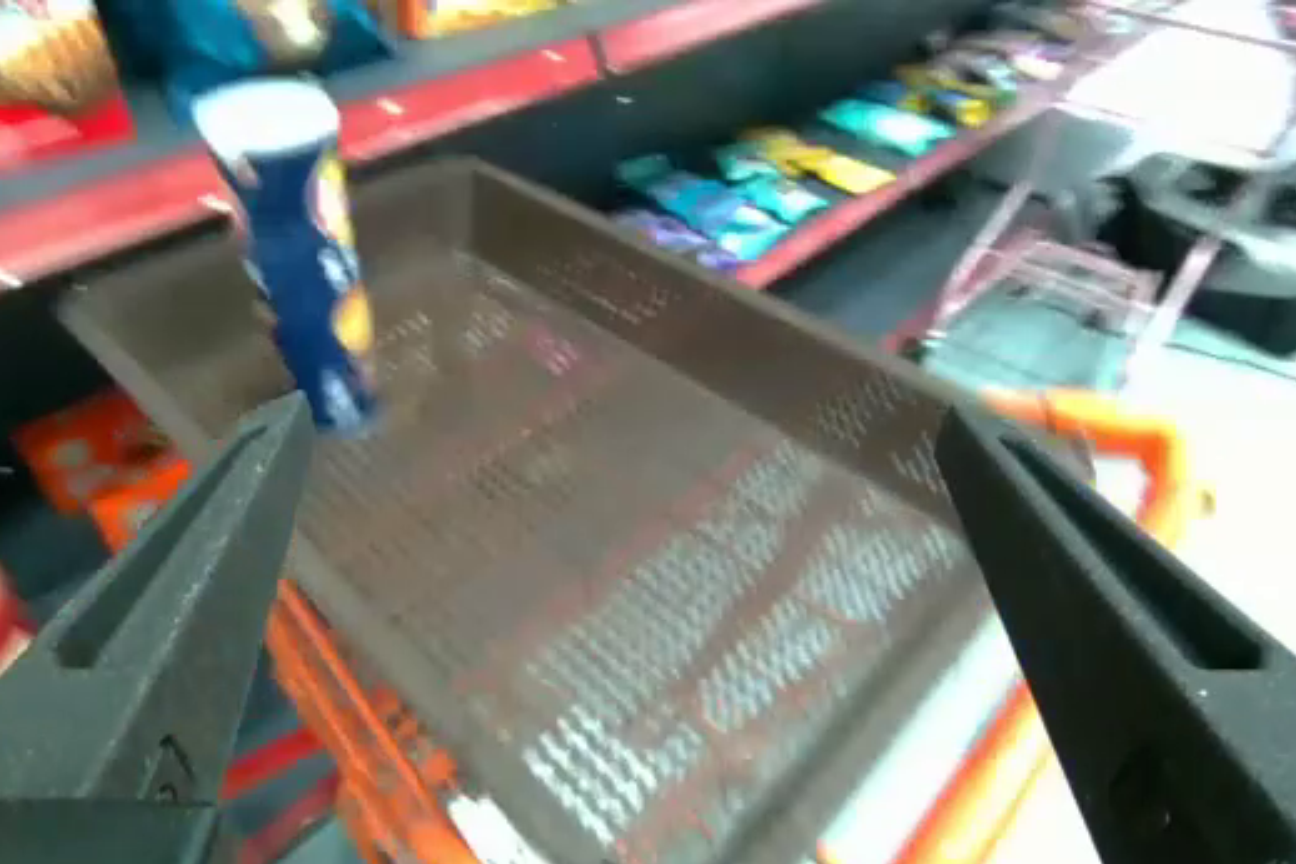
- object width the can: 6 cm
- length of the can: 20 cm
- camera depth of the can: 41 cm
